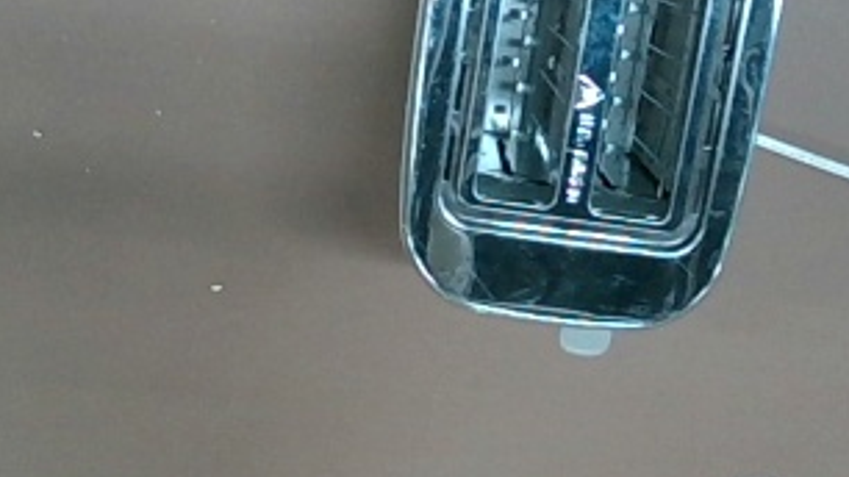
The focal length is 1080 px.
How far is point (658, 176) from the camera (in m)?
0.520
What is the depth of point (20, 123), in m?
0.640
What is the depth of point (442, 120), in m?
0.474
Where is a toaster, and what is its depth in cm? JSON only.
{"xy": [595, 76], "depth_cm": 47.4}
